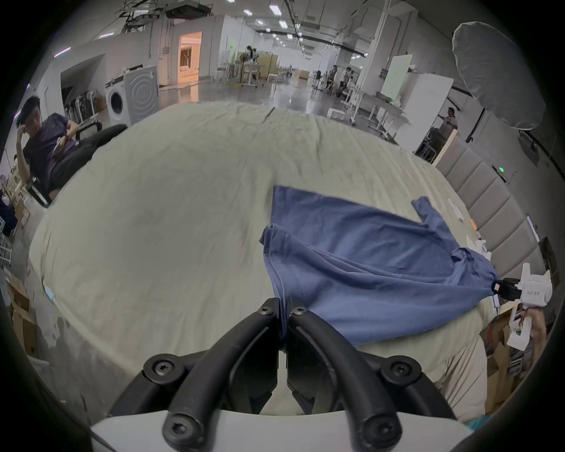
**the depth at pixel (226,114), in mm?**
around 627 mm

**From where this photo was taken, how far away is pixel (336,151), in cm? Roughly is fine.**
around 54 cm

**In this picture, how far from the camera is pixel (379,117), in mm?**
around 3416 mm

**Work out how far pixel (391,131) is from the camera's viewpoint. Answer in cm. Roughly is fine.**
around 281 cm

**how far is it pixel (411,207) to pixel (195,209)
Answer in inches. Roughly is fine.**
around 24 in

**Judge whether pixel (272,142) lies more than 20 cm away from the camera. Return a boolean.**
true

